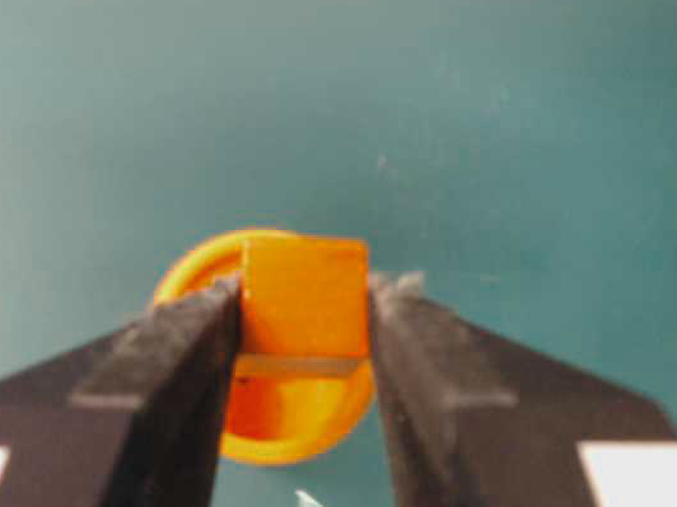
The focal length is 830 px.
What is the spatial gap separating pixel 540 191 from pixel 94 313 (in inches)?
6.49

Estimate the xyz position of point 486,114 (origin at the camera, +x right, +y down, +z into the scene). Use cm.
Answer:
(5.5, -5.2, 31.2)

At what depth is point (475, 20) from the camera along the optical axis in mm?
321

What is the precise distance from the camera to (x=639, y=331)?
302 millimetres

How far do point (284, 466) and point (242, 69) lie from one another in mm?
139

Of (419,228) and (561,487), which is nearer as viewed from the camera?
(561,487)

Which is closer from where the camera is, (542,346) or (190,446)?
(190,446)

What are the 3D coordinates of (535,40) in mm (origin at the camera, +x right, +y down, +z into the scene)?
(76, -83, 324)

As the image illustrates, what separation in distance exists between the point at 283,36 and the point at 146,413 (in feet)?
0.766

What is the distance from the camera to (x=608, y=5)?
335 millimetres

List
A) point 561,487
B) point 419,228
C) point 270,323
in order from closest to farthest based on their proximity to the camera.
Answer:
point 561,487, point 270,323, point 419,228

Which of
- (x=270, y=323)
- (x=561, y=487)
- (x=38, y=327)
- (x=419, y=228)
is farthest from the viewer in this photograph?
(x=419, y=228)

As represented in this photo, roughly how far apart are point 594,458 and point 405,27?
25.6 centimetres

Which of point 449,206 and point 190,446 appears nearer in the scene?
point 190,446

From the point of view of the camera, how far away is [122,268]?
0.268 meters

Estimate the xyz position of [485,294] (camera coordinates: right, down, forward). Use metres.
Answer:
(0.052, 0.014, 0.293)

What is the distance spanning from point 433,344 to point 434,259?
181 millimetres

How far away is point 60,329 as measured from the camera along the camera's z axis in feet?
0.848

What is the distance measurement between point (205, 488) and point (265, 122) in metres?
0.183

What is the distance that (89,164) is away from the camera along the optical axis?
0.900ft

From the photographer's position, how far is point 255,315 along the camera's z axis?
0.144 m

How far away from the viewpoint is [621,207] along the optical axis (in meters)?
0.314

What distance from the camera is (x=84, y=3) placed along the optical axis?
0.289m
